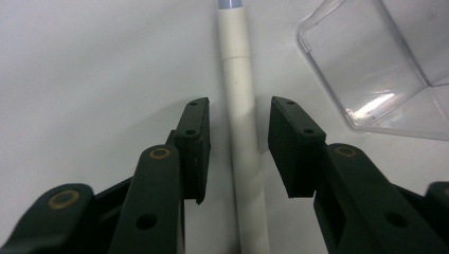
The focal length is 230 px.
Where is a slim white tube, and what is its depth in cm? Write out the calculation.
Location: (233, 30)
Edge pixels: (231, 132), (256, 130)
Apparent size = √((256 − 231)² + (132 − 130)²) = 25 px
Actual size ≈ 1.1 cm
Depth = focal length × actual size ÷ apparent size = 230 × 1.1 ÷ 25 = 10.1 cm
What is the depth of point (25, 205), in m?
0.106
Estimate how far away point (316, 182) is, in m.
0.069
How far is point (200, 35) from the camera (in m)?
0.108
